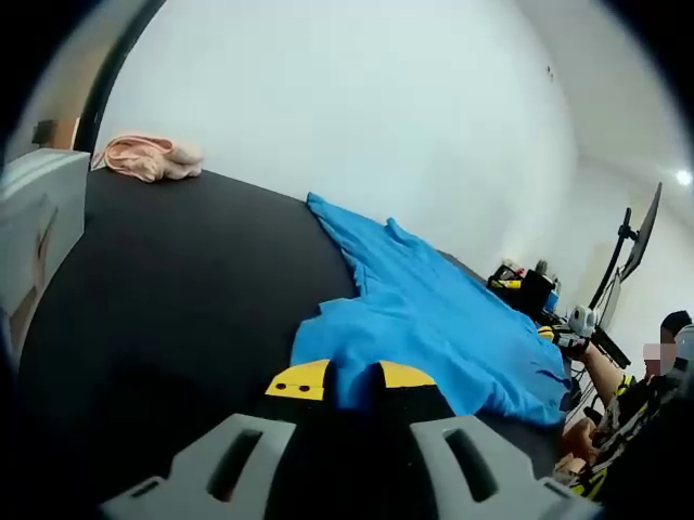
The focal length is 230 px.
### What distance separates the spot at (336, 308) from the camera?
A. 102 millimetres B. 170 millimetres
B.

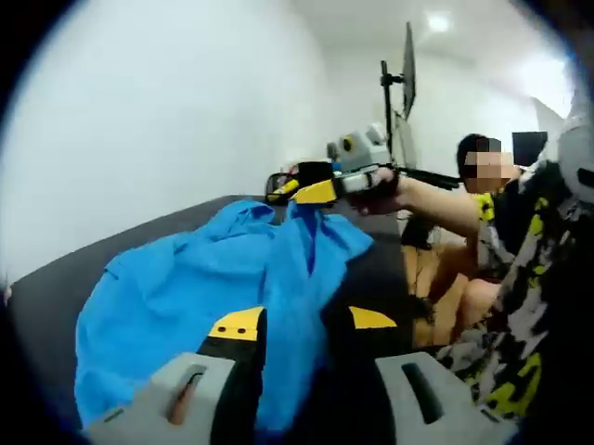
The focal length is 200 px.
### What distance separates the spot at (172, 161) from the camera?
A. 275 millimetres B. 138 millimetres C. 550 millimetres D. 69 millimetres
C.

